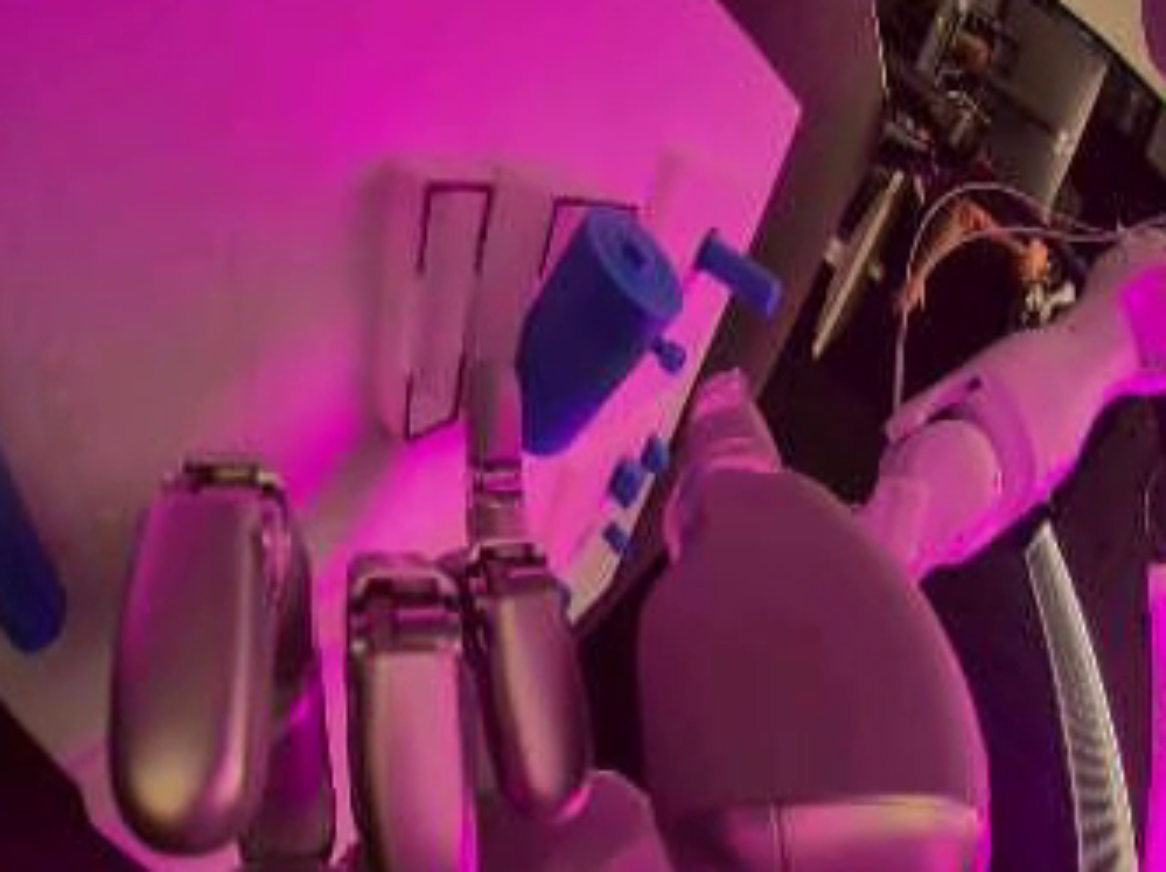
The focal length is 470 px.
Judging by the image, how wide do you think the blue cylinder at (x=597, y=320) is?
3.1 centimeters
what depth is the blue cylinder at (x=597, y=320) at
11.5 centimeters
